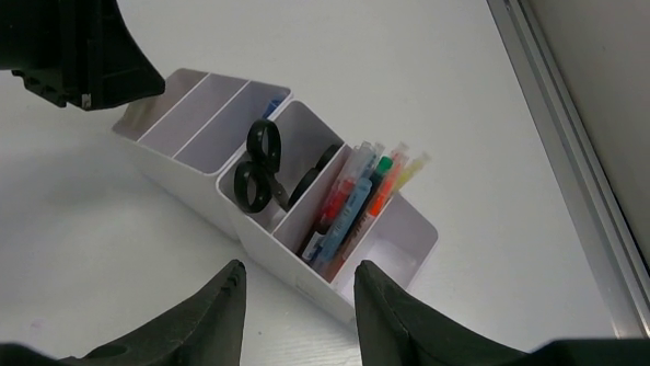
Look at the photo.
TCP proximity winner the scissors at (257, 185) vs the white organiser at (194, 141): the scissors
